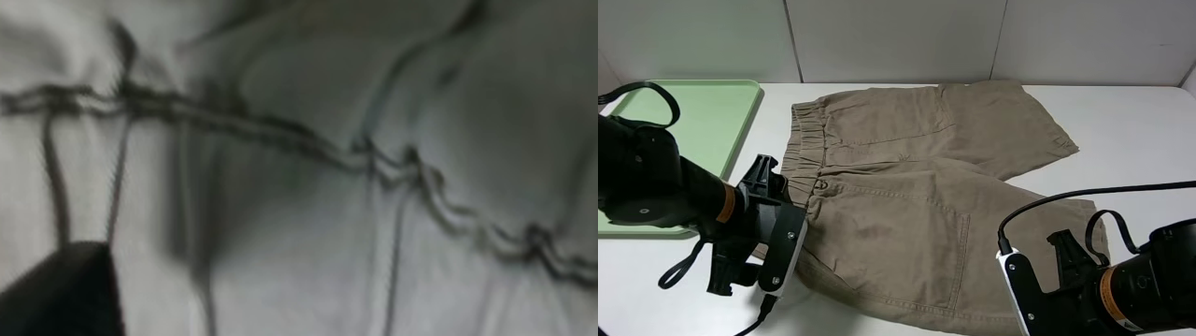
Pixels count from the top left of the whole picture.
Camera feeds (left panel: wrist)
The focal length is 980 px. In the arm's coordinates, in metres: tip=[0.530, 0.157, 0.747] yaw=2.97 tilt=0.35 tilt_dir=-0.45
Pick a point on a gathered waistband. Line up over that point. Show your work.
Gathered waistband: pixel (384, 162)
Going straight down, the gripper lands at: (453, 305)
Offset right in the picture ~ -0.009 m
Offset up in the picture ~ 0.018 m
Picture right, in the arm's axes = (cos(yaw), sin(yaw)) = (cos(2.97), sin(2.97)) = (-0.985, 0.171)
Picture up, in the arm's axes = (-sin(yaw), cos(yaw)) = (-0.171, -0.985)
Move = offset right * picture right + offset up * picture up = -0.009 * (-0.985, 0.171) + 0.018 * (-0.171, -0.985) = (0.006, -0.019) m
Goal = tip + move = (0.530, 0.157) + (0.006, -0.019) = (0.536, 0.138) m
Distance to move = sqrt(0.006**2 + (-0.019)**2) = 0.01992 m
Already lined up (within 0.02 m)? 0.01992 < 0.02, so yes
